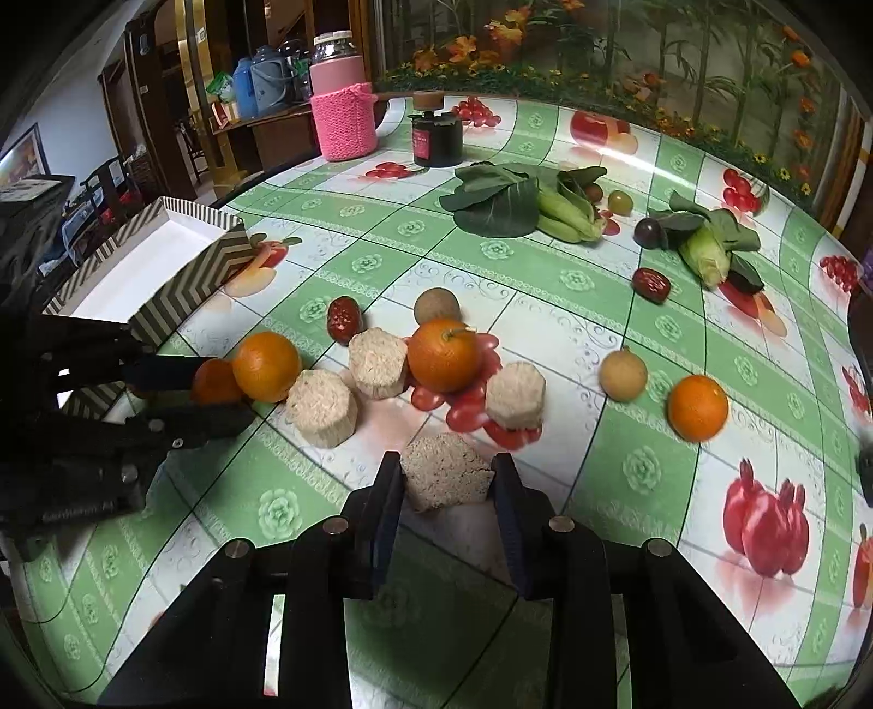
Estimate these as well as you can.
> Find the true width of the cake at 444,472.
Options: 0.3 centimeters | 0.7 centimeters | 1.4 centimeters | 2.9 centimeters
2.9 centimeters
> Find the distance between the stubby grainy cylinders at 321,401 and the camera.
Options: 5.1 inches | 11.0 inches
5.1 inches
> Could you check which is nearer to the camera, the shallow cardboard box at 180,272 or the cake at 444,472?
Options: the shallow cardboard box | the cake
the cake
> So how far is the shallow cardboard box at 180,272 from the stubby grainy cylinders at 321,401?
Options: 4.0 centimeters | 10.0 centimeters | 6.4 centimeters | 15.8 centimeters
15.8 centimeters
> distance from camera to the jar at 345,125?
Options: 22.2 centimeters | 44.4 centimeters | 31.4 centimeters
31.4 centimeters
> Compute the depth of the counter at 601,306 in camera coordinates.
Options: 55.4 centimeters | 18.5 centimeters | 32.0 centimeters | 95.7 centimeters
18.5 centimeters
